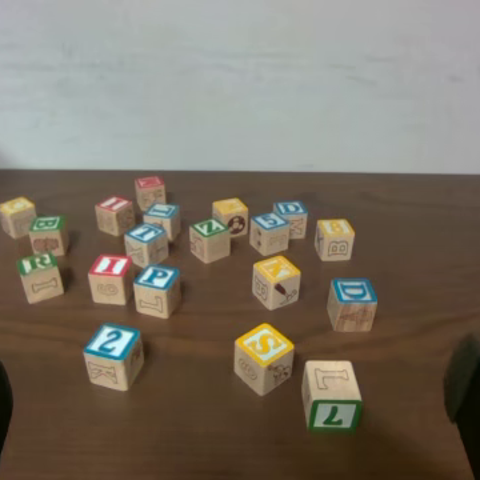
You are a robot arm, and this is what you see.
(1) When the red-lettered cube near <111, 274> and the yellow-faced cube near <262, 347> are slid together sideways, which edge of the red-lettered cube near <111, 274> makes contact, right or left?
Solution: right
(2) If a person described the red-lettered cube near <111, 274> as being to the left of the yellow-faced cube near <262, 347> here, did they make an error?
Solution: no
